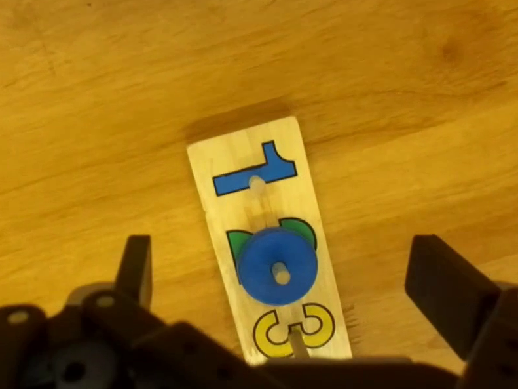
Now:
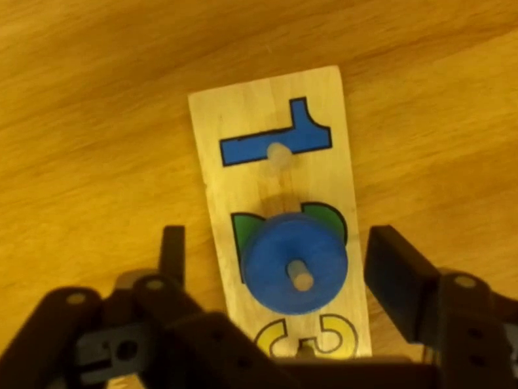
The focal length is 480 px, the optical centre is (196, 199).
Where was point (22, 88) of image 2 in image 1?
[57, 152]
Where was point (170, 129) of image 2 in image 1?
[166, 188]
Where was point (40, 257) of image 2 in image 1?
[60, 279]
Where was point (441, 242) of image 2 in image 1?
[370, 284]
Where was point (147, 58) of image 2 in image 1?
[150, 135]
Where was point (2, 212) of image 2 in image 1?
[34, 243]
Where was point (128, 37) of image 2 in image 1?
[138, 120]
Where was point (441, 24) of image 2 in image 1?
[369, 122]
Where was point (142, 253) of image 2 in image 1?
hidden
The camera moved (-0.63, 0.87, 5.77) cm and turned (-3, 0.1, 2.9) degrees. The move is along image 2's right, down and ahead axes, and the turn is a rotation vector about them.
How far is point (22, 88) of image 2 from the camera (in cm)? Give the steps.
Match in image 1: (57, 152)
Lens distortion: small
Corrected for the turn = (57, 152) rotated by (3, -0.1, -2.9) degrees = (52, 134)
Disparity in y = 134 − 88 = 46 px
Pixels from centre = 134 − 199 = -65 px
Depth = (focal length × move down − pixels from centre × move ahead) ÷ disparity = (480 × 0.87 − (-65) × 5.77) ÷ 46 = (417.6 − (-375.05)) ÷ 46 = 792.65 ÷ 46 = 17.2 cm
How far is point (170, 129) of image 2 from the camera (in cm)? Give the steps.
Match in image 1: (166, 188)
Lens distortion: small
Corrected for the turn = (166, 188) rotated by (3, -0.1, -2.9) degrees = (164, 164)
Disparity in y = 164 − 129 = 35 px
Pixels from centre = 164 − 199 = -35 px
Depth = (focal length × move down − pixels from centre × move ahead) ÷ disparity = (480 × 0.87 − (-35) × 5.77) ÷ 35 = (417.6 − (-201.95)) ÷ 35 = 619.55 ÷ 35 = 17.7 cm
